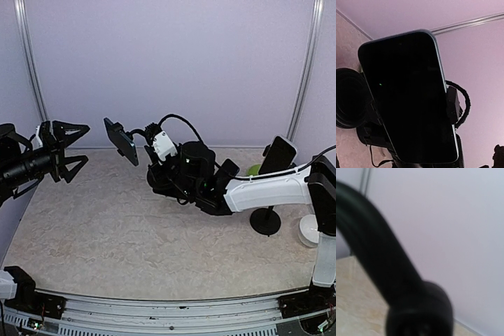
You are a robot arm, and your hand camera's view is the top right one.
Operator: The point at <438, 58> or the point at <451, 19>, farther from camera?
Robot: point at <451, 19>
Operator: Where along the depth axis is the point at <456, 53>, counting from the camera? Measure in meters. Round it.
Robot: 0.93
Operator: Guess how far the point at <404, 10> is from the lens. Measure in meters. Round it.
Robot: 0.75
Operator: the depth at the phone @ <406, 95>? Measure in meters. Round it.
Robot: 0.16
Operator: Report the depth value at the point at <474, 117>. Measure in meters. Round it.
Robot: 0.85
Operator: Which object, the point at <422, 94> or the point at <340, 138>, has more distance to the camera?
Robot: point at <340, 138>
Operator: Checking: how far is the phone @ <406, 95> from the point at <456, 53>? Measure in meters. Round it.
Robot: 0.82
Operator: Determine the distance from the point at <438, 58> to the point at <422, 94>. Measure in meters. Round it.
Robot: 0.04
